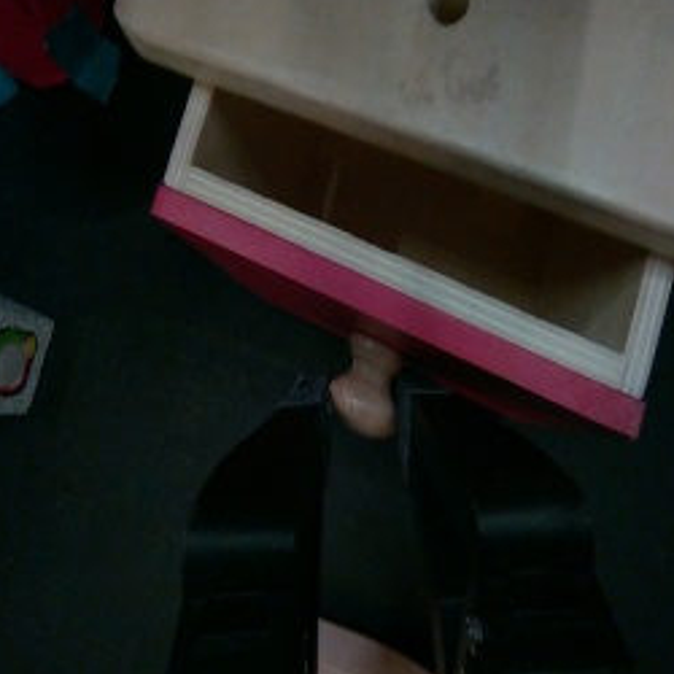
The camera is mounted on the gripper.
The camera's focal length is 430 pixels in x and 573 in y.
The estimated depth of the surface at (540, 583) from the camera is 71 mm.
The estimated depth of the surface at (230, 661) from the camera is 64 mm.
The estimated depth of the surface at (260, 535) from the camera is 71 mm.
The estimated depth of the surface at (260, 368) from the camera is 180 mm.
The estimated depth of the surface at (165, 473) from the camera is 181 mm.
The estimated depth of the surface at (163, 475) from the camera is 181 mm.
